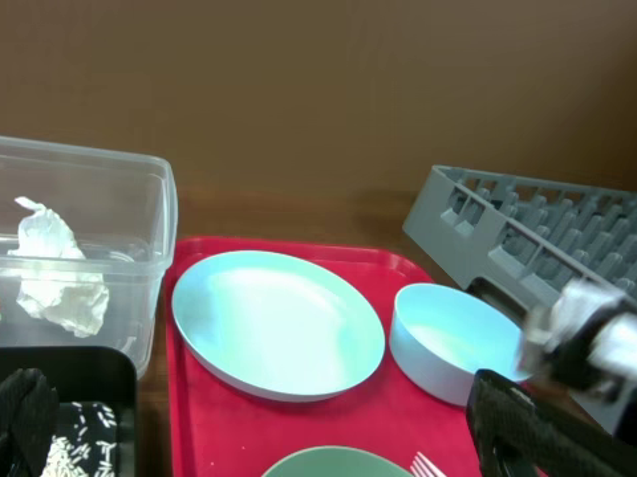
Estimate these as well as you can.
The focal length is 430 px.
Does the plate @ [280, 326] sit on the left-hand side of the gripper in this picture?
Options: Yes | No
No
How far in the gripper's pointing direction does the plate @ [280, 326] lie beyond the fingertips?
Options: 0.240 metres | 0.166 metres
0.240 metres
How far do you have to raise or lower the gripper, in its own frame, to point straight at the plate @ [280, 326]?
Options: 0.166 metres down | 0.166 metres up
0.166 metres down
